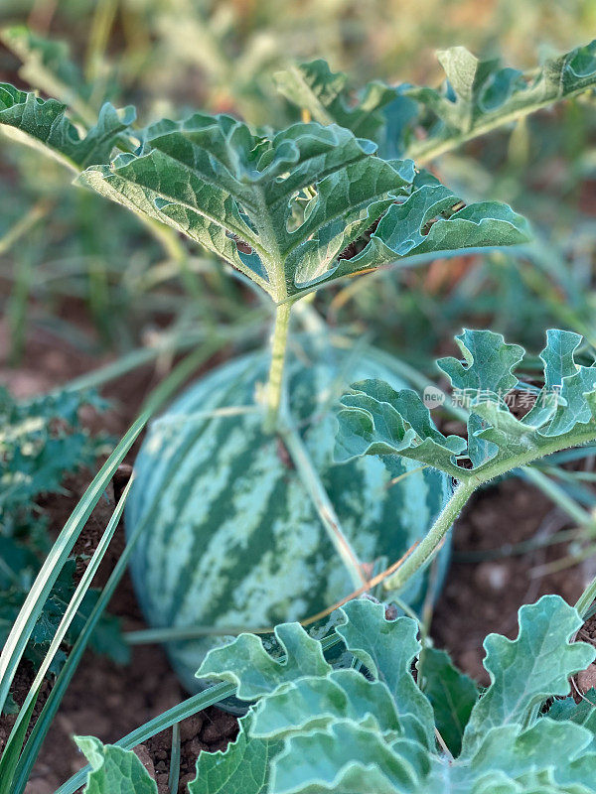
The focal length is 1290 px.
In camera coordinates, the hairy stem near (322, 504) has a depth of 593 mm.
Between point (357, 629) and point (298, 409), the nearer to the camera turns out to be point (357, 629).
Taking depth into account, point (442, 637) and the hairy stem near (322, 504) are 156 mm apart.
From the lens, point (153, 568) is about 640 mm away.
The range from the camera to point (442, 637) is 706 mm.
The real-world distance between point (298, 409) and point (153, 568) is approximately 107 mm.
